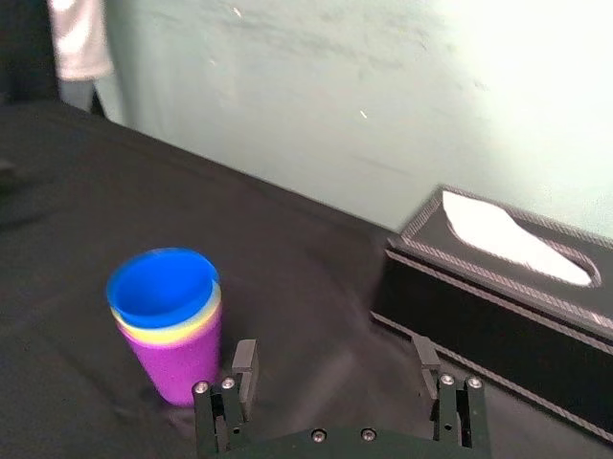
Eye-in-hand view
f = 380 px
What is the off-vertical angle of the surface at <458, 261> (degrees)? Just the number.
89
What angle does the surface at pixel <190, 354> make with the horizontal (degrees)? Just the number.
84
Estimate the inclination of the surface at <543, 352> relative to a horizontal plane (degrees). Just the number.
89
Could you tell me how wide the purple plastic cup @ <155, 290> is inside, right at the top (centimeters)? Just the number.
6
